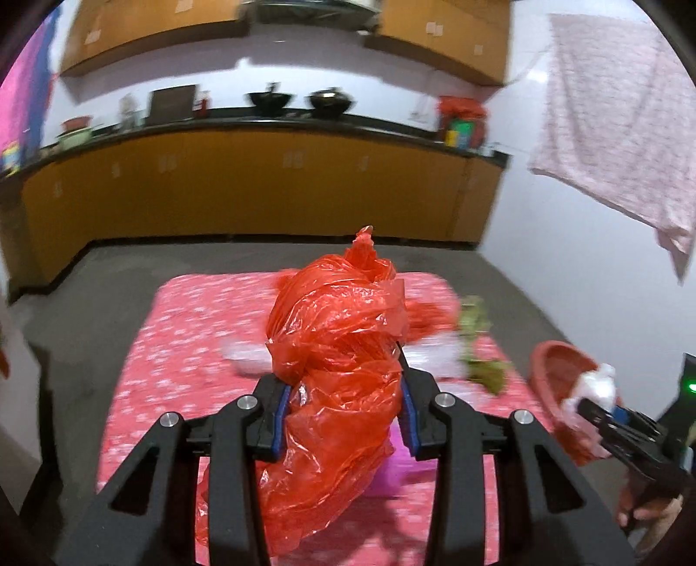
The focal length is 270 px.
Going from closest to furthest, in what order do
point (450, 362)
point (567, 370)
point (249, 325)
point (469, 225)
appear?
1. point (450, 362)
2. point (249, 325)
3. point (567, 370)
4. point (469, 225)

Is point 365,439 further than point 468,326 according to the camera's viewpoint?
No

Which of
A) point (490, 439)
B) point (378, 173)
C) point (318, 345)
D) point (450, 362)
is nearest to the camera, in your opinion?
point (490, 439)

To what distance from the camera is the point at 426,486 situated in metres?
0.189

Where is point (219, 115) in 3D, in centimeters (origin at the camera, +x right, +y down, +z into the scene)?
(-92.6, -121.0, 149.8)

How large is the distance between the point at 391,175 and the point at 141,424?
165.0 centimetres

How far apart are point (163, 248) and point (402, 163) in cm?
159.2

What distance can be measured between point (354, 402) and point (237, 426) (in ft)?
0.122

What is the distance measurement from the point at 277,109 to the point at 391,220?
104.2cm

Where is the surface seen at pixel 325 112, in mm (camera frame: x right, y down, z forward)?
(-142, -1077, 1446)

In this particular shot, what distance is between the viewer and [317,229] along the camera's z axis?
1.655 meters

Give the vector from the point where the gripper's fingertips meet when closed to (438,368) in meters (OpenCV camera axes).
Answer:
(0.085, 0.046, 0.104)

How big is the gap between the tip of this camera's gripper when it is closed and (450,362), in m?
0.160

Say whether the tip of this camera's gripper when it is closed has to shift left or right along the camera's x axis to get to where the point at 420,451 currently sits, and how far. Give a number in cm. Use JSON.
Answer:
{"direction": "right", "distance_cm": 1.9}

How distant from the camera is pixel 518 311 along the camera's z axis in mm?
1375

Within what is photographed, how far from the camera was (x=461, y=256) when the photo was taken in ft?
6.164

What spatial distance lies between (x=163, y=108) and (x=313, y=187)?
1.367 metres

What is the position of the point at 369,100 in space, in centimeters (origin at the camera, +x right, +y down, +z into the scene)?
(16.6, -138.8, 169.3)

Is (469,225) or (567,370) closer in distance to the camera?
(567,370)

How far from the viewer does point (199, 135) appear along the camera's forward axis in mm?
1153

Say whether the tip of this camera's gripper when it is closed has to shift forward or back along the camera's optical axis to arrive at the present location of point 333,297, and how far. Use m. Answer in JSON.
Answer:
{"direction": "back", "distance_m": 0.035}

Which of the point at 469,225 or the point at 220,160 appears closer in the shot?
the point at 220,160

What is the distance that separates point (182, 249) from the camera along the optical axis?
1420mm

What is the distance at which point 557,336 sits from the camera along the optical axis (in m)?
1.214

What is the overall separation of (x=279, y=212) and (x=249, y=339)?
52.99 inches

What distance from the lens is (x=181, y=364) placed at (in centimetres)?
27.2

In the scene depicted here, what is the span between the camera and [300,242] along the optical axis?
5.659ft
